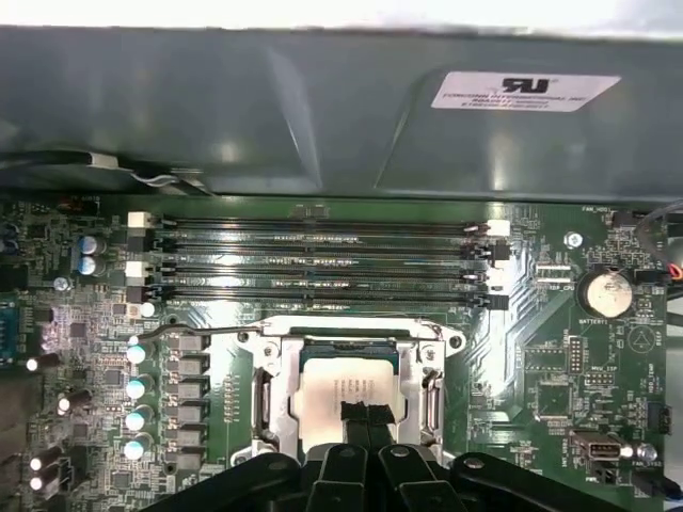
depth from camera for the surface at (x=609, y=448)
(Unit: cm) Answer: 17.8
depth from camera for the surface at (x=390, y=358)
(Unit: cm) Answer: 18.3
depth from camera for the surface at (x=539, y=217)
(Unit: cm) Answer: 19.0
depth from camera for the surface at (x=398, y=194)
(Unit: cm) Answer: 17.9
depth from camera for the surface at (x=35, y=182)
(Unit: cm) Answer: 16.5
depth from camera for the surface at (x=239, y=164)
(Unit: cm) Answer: 15.0
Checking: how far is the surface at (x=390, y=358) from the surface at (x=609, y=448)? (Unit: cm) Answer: 10.1
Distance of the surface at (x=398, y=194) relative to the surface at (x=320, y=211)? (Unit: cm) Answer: 3.6
